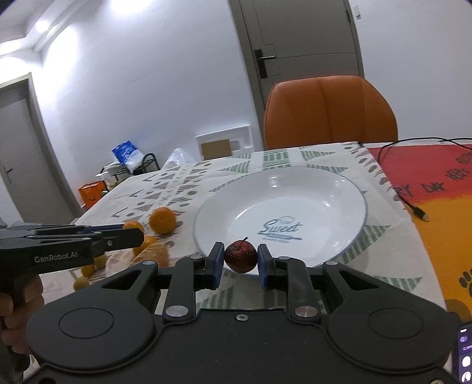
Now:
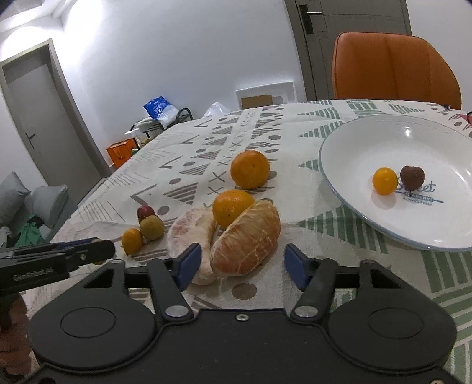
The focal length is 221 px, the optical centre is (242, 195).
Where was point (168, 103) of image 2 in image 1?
[135, 148]
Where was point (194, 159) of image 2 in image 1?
[135, 210]
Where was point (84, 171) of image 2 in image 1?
[58, 210]
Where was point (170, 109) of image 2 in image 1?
[136, 153]
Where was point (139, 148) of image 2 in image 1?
[107, 191]
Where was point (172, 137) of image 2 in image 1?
[126, 188]
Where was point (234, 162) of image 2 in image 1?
[151, 215]
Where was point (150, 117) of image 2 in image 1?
[117, 161]
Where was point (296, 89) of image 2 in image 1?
[252, 132]
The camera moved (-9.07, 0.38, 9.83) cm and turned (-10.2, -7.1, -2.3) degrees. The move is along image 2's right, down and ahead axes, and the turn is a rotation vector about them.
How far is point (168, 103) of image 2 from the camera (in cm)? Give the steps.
Same point in image 1: (135, 148)
Lens distortion: too large to triangulate
Depth by eye ≈ 178.3 cm
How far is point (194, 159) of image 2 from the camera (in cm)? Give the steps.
Same point in image 1: (135, 210)
Lens distortion: too large to triangulate
Depth by eye ≈ 33.3 cm
